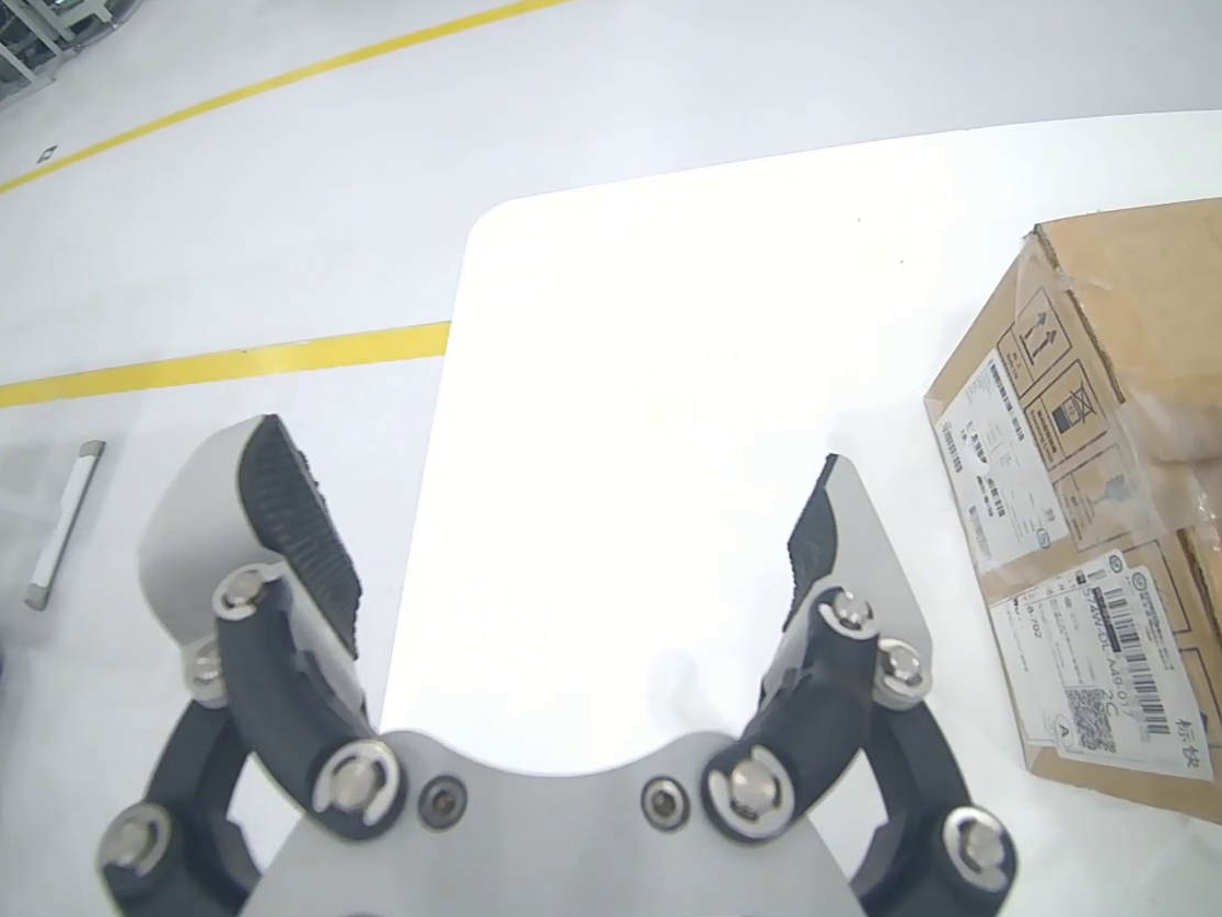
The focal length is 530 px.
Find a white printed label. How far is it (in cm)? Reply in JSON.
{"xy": [1009, 502], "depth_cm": 26.6}
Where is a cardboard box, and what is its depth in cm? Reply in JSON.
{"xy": [1101, 415], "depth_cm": 19.5}
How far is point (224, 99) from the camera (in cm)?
214.1
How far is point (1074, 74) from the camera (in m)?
1.15
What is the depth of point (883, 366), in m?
0.38
